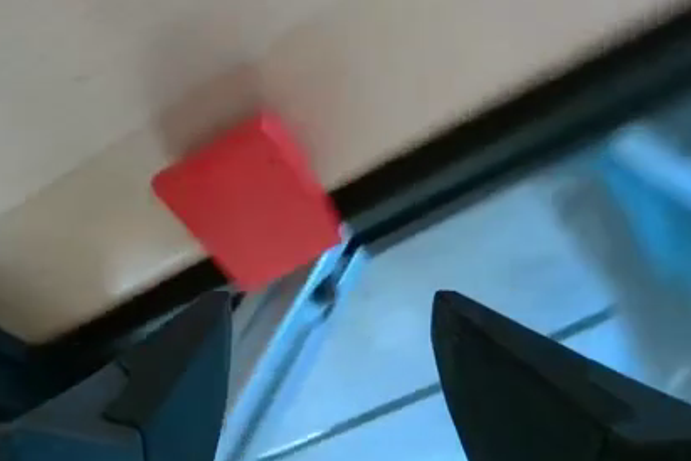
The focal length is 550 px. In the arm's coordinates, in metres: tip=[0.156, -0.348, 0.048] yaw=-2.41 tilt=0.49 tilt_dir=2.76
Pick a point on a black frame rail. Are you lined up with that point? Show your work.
Black frame rail: pixel (533, 113)
Where the gripper would land: (280, 198)
Offset right in the image ≈ 0.073 m
Offset up in the image ≈ 0.008 m
Image right, in the arm's axes = (cos(yaw), sin(yaw)) = (cos(-2.41), sin(-2.41)) = (-0.744, -0.668)
Image up, in the arm's axes = (-sin(yaw), cos(yaw)) = (0.668, -0.744)
Move = offset right × image right + offset up × image up = 0.073 × (-0.744, -0.668) + 0.008 × (0.668, -0.744) = (-0.049, -0.055) m
Target = tip + move = (0.156, -0.348) + (-0.049, -0.055) = (0.107, -0.403) m
Distance to move = √((-0.049)² + (-0.055)²) = 0.074 m
Lined up (within 0.02 m)? 0.074 ≥ 0.02, so no
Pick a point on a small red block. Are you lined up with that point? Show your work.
Small red block: pixel (246, 202)
Where the gripper would land: (280, 198)
Offset right in the image ≈ -0.008 m
Offset up in the image ≈ -0.001 m
Image right, in the arm's axes = (cos(yaw), sin(yaw)) = (cos(-2.41), sin(-2.41)) = (-0.744, -0.668)
Image up, in the arm's axes = (-sin(yaw), cos(yaw)) = (0.668, -0.744)
Move = offset right × image right + offset up × image up = -0.008 × (-0.744, -0.668) + (-0.001) × (0.668, -0.744) = (0.005, 0.006) m
Target = tip + move = (0.156, -0.348) + (0.005, 0.006) = (0.161, -0.342) m
Distance to move = √(0.005² + 0.006²) = 0.008 m
Lined up (within 0.02 m)? 0.008 < 0.02, so yes
